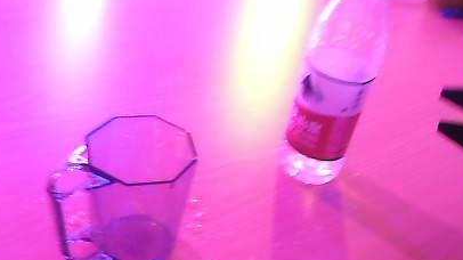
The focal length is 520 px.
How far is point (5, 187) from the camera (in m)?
0.462
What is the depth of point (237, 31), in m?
0.794
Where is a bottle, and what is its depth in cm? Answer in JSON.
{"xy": [348, 42], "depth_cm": 44.9}
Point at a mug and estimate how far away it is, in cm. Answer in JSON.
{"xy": [120, 191], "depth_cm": 35.6}
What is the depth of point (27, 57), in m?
0.640
